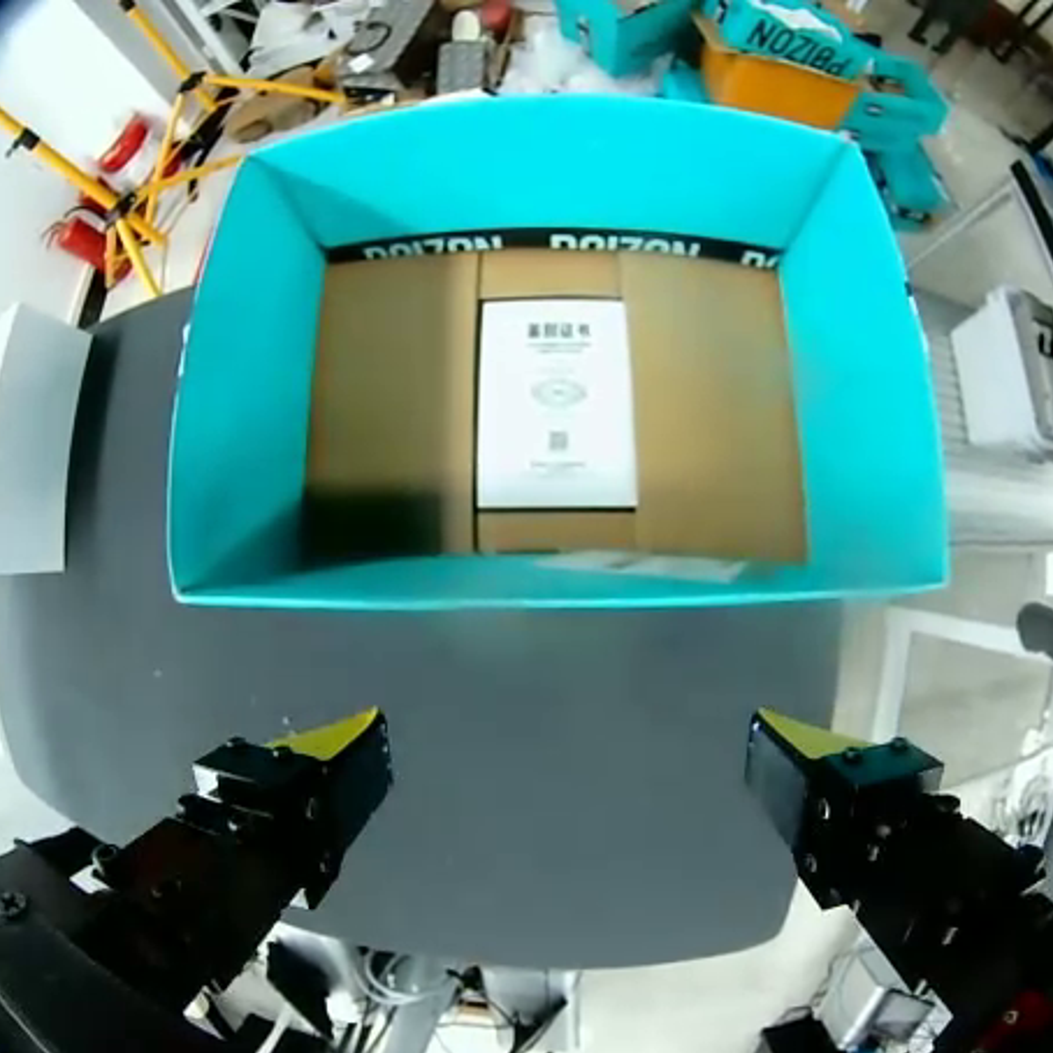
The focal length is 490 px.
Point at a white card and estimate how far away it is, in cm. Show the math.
Location: (555, 407)
Edge pixels: (478, 404), (632, 404)
Span in pixels = 632 - 478 = 154 px
Actual span ~ 11.2 cm
Depth = focal length * actual span / span in pixels = 490 * 11.2 / 154 = 35.6 cm
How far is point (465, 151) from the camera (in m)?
0.231
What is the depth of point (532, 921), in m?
0.352
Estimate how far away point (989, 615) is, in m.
1.026
